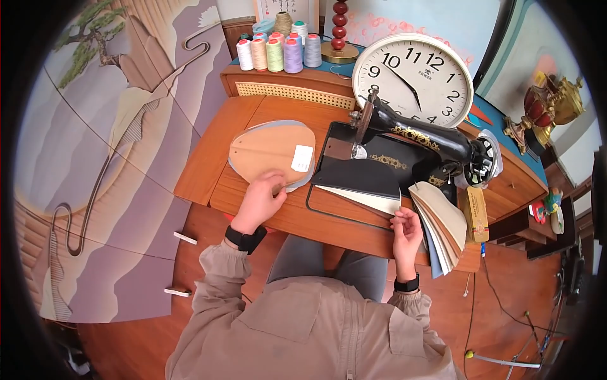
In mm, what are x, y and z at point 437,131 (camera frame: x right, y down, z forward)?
(273, -137, 337)

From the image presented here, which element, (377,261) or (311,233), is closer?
(311,233)

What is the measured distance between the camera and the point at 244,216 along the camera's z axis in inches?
14.07

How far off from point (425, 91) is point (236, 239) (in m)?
0.549

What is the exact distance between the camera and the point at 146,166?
69.1 centimetres

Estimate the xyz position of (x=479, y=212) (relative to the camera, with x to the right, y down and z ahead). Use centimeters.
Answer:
(47.2, 4.8, 39.1)

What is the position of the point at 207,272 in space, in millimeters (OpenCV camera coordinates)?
(-198, 147, 318)

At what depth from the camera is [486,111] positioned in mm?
490

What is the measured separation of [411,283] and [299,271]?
1.202 ft

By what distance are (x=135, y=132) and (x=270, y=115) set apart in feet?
2.077

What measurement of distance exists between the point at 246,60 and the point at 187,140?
27.04 inches

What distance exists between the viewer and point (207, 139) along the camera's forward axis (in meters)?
0.556

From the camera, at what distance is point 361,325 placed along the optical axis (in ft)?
0.692

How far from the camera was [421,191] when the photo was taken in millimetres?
416

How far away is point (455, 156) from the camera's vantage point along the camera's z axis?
1.115ft

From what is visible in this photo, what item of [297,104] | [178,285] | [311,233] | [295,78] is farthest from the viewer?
[178,285]

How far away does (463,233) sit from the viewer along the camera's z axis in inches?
15.26

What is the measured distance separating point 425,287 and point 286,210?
1.193 m

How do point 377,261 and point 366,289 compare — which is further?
point 377,261

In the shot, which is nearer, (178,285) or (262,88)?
(262,88)

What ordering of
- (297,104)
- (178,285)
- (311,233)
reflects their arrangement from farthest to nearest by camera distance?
(178,285)
(297,104)
(311,233)

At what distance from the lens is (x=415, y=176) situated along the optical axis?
0.480 metres

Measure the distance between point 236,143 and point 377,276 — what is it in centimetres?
59.1
